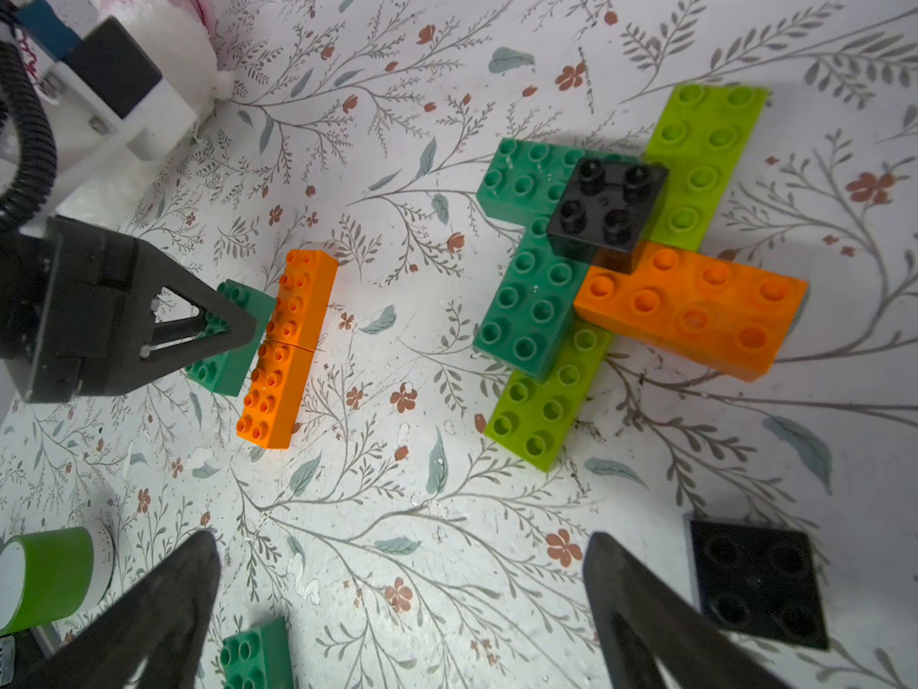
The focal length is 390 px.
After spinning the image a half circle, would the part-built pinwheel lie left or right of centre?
left
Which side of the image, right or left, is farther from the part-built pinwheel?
left
